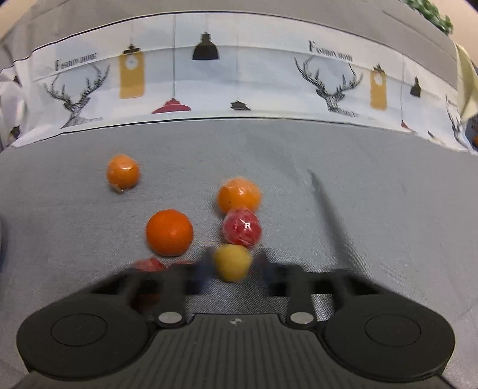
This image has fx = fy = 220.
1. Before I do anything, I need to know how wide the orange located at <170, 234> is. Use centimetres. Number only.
3.6
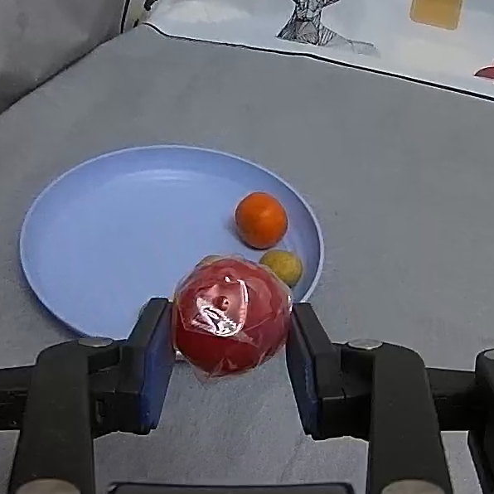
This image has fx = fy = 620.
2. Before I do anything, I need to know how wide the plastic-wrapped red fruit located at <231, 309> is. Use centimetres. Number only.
2.5
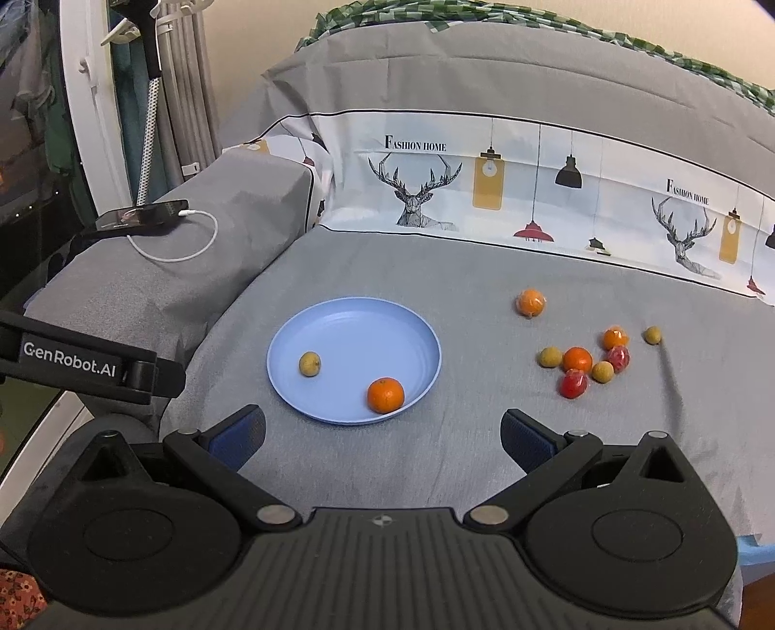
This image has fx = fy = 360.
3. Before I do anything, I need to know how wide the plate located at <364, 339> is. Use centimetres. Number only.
19.7
